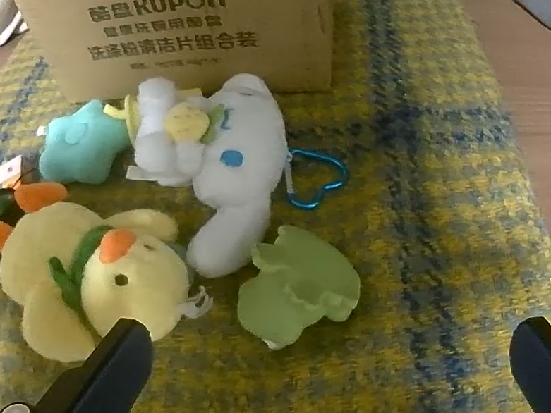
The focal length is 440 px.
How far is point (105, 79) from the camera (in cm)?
30.7
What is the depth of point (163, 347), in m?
0.216
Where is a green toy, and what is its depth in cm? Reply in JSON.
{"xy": [306, 280], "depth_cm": 20.4}
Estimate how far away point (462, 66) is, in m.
0.336
